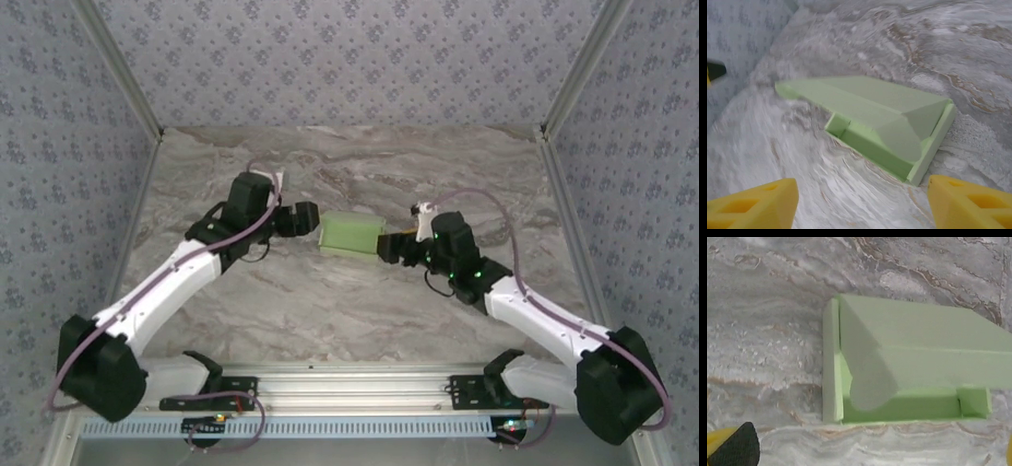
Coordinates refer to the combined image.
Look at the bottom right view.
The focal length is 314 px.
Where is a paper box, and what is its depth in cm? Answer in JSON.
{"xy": [935, 354], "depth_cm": 19.0}
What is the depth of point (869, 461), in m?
0.275
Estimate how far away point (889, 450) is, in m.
0.285
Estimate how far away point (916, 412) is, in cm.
30.7
